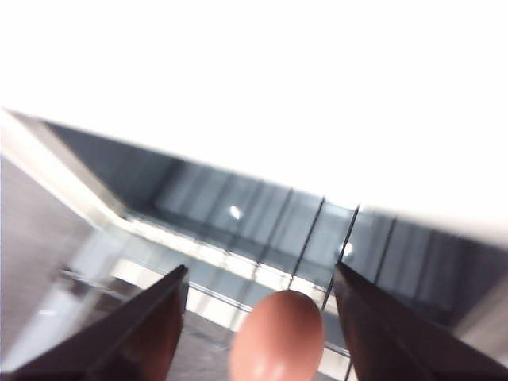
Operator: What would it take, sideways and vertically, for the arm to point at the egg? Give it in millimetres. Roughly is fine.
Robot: right 5 and down 18
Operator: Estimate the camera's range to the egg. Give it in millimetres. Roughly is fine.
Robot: 120
